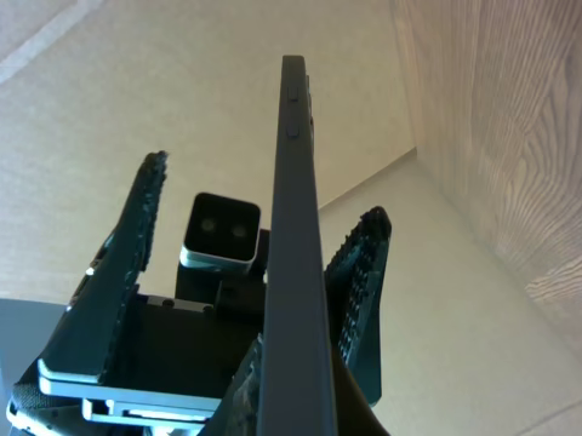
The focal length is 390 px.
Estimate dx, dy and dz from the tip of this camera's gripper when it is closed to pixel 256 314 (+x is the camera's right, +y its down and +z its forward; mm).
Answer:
(-20, 11, 91)

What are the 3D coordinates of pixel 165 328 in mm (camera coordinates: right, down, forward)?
(-52, 46, 167)

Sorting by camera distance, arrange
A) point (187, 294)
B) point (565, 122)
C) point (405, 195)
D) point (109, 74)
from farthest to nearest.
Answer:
1. point (405, 195)
2. point (109, 74)
3. point (565, 122)
4. point (187, 294)

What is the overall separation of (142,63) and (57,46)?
0.078 metres

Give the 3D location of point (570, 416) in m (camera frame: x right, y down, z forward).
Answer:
(0.553, 0.392, 0.749)

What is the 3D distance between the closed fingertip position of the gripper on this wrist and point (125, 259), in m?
0.071

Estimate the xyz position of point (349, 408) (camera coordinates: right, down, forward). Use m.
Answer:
(0.009, 0.030, 0.061)

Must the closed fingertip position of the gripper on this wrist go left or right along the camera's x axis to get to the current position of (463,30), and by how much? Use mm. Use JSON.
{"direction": "right", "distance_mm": 170}

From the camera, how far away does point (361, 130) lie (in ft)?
2.422

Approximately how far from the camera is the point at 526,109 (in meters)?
0.366

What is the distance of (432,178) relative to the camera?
0.933 m

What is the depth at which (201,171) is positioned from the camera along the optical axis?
61.7 centimetres

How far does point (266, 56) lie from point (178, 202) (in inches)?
11.37

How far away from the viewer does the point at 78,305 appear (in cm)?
13.3

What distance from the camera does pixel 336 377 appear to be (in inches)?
2.78

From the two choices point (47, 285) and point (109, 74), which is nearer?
point (109, 74)

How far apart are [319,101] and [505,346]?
64.3cm

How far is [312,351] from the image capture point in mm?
64

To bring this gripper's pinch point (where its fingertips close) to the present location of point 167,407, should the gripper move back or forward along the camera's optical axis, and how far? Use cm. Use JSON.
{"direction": "forward", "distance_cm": 5.1}

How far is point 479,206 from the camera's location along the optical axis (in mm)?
719

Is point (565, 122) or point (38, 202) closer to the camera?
point (565, 122)

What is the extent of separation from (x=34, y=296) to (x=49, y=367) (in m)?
0.687

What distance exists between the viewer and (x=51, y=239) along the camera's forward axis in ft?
1.958

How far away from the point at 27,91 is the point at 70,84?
39 mm

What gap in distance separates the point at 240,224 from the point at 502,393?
32.33 inches

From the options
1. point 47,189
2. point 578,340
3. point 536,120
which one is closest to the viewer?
point 536,120

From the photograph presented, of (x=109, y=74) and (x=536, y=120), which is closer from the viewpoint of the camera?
(x=536, y=120)
